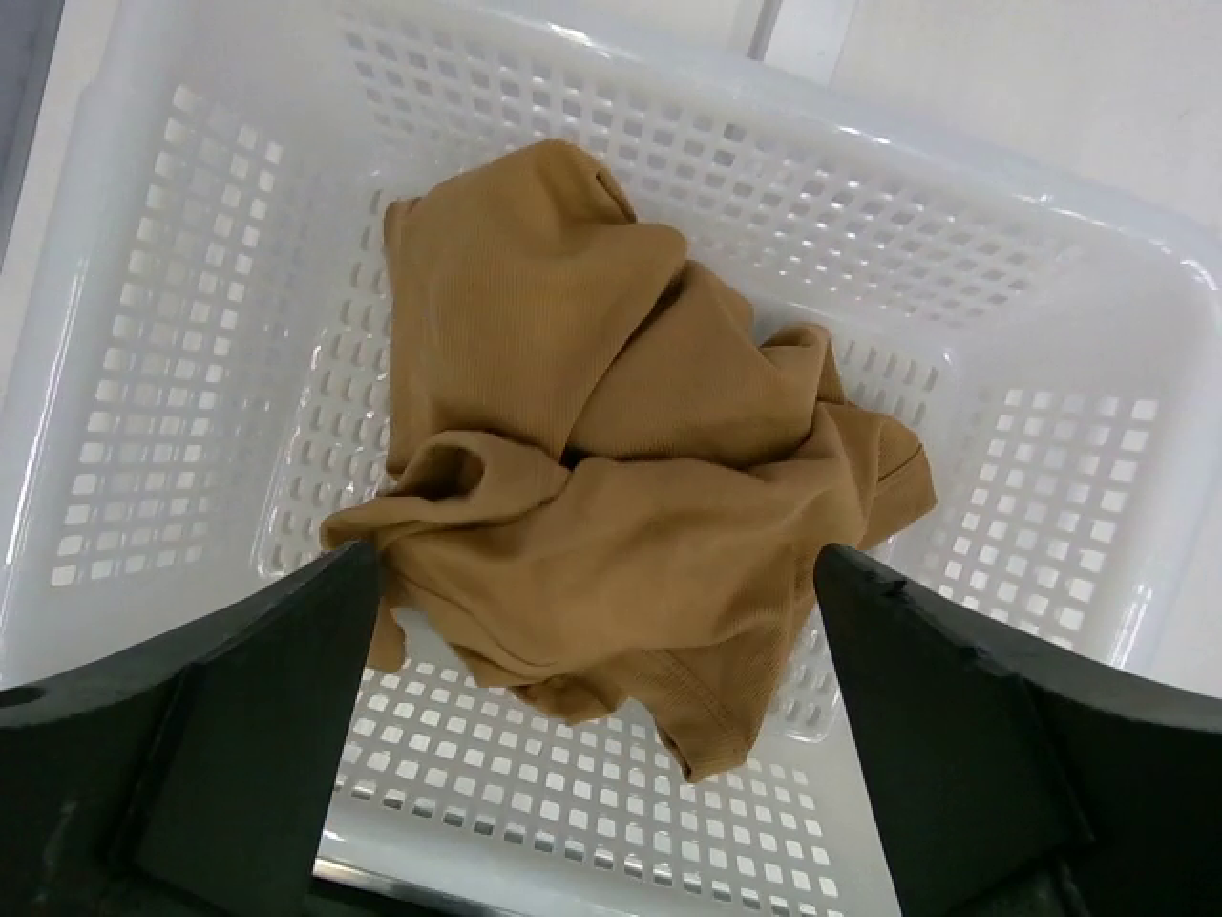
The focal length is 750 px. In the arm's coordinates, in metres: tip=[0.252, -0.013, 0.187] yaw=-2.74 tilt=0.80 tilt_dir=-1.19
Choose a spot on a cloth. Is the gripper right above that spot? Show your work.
Cloth: at (625, 478)
Going straight down, the gripper lands at: (599, 504)
Offset right in the image ≈ 0.008 m
Offset up in the image ≈ 0.009 m
Image right, in the arm's axes = (cos(yaw), sin(yaw)) = (cos(-2.74), sin(-2.74)) = (-0.920, -0.391)
Image up, in the arm's axes = (-sin(yaw), cos(yaw)) = (0.391, -0.920)
Move = offset right * image right + offset up * image up = 0.008 * (-0.920, -0.391) + 0.009 * (0.391, -0.920) = (-0.004, -0.011) m
Target = tip + move = (0.252, -0.013) + (-0.004, -0.011) = (0.248, -0.024) m
Length of the move = sqrt((-0.004)^2 + (-0.011)^2) = 0.012 m
Lined up (within 0.02 m)? 0.012 < 0.02, so yes
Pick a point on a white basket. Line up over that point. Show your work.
White basket: at (1024, 314)
Going straight down, the gripper lands at: (599, 504)
Offset right in the image ≈ 0.157 m
Offset up in the image ≈ 0.070 m
Image right, in the arm's axes = (cos(yaw), sin(yaw)) = (cos(-2.74), sin(-2.74)) = (-0.920, -0.391)
Image up, in the arm's axes = (-sin(yaw), cos(yaw)) = (0.391, -0.920)
Move = offset right * image right + offset up * image up = 0.157 * (-0.920, -0.391) + 0.070 * (0.391, -0.920) = (-0.117, -0.126) m
Target = tip + move = (0.252, -0.013) + (-0.117, -0.126) = (0.135, -0.139) m
Length of the move = sqrt((-0.117)^2 + (-0.126)^2) = 0.172 m
Lined up before moving (within 0.02 m)? 0.172 >= 0.02, so no
